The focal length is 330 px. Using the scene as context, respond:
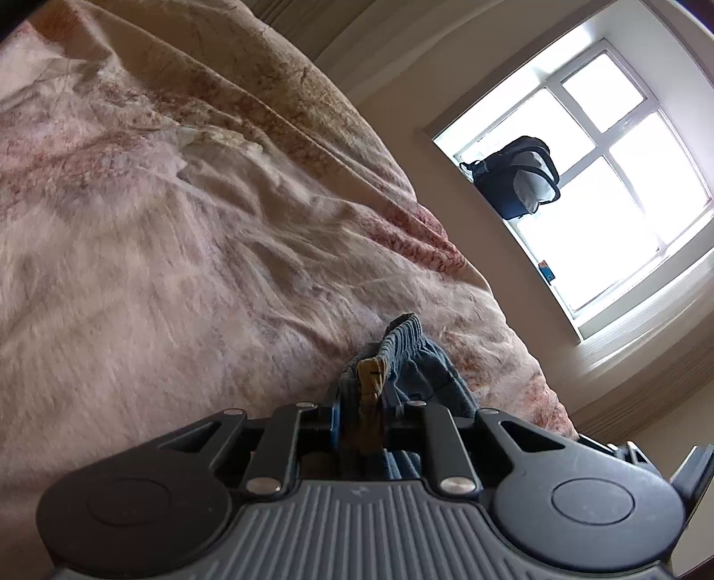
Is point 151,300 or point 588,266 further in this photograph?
point 588,266

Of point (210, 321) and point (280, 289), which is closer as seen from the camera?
point (210, 321)

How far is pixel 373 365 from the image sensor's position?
123 mm

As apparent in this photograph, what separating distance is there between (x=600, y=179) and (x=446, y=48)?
143.6cm

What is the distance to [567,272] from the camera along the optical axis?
204.8 centimetres

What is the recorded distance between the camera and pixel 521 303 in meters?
1.575

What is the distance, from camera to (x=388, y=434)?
0.095 meters

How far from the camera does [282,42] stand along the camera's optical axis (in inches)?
12.21

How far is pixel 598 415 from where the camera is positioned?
1400mm

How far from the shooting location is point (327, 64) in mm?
1496

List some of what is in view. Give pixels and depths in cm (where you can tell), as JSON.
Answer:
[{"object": "pink floral bed quilt", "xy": [178, 276], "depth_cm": 14.9}, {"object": "gathered waistband", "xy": [404, 353]}]

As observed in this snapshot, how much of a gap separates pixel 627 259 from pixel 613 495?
8.723 feet

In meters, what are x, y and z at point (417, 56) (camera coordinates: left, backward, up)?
(-0.301, -1.375, 1.323)

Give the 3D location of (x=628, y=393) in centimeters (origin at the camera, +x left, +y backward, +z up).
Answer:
(-144.5, -130.1, -47.5)

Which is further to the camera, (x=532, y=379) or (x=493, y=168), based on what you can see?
(x=493, y=168)

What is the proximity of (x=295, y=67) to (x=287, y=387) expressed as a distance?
1.165 feet

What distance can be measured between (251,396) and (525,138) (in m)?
1.923

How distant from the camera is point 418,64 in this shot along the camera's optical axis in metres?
1.418
